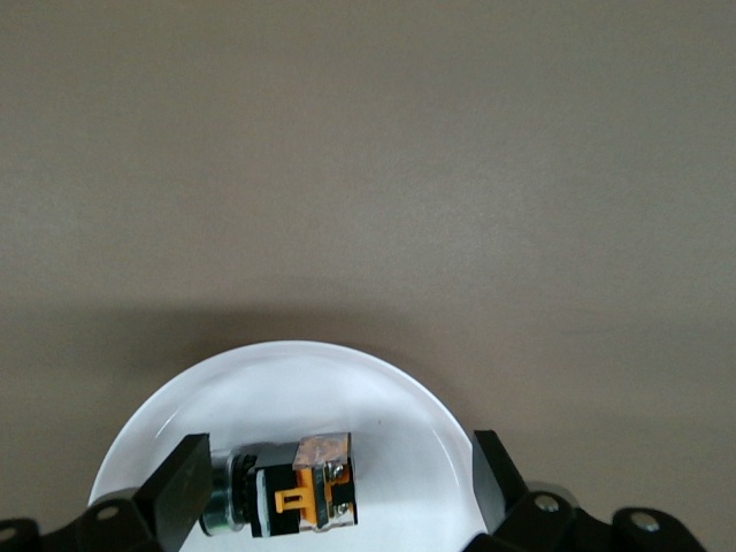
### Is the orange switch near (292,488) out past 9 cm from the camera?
Yes

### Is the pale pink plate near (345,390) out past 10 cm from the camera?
Yes

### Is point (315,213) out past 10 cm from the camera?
Yes

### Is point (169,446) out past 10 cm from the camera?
Yes

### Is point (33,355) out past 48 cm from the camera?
No

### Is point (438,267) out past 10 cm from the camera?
Yes

